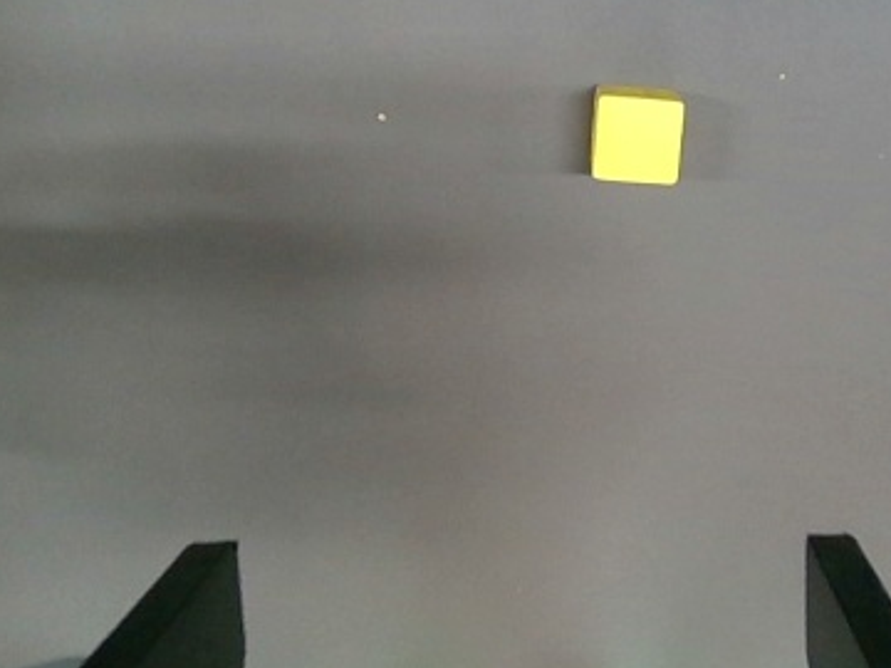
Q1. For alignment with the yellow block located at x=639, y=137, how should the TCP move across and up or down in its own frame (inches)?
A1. right by 1.8 in, then up by 2.1 in

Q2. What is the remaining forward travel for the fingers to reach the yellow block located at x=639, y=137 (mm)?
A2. 396 mm

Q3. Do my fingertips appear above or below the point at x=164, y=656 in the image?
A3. above

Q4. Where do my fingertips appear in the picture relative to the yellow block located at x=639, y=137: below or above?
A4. below

